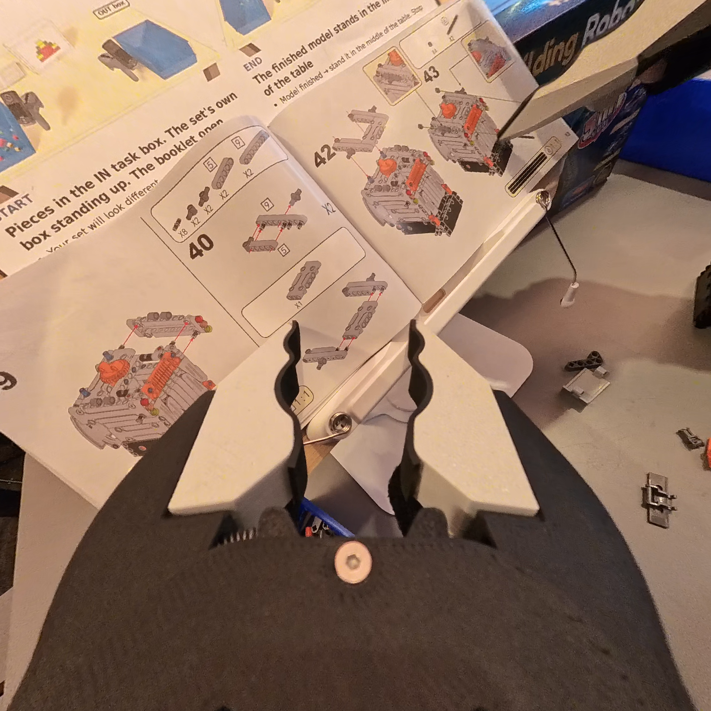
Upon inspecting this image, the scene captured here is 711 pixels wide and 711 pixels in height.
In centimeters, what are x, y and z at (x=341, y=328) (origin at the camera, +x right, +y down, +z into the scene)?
(-0.7, -1.4, 14.9)

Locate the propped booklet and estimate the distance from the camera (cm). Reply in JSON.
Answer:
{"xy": [269, 238], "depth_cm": 13.9}

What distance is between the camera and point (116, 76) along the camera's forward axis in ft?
0.441

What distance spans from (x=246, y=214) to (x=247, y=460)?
4.42 inches

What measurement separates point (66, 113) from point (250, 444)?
168mm

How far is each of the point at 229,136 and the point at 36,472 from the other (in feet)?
1.806

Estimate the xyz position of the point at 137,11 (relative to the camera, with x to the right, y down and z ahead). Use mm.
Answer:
(-101, -160, 139)

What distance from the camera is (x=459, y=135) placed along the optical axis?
0.615 ft

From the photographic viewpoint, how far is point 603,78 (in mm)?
153

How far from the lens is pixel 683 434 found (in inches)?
9.78

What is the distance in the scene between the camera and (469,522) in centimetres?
6.3

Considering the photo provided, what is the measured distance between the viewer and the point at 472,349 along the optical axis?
1.118 feet

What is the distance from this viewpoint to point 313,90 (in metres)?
0.160

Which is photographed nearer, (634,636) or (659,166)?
(634,636)

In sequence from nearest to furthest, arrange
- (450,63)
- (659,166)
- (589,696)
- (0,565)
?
(589,696) < (450,63) < (659,166) < (0,565)

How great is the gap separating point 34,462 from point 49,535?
0.441ft

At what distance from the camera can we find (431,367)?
0.101 metres

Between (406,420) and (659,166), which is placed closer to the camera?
(406,420)
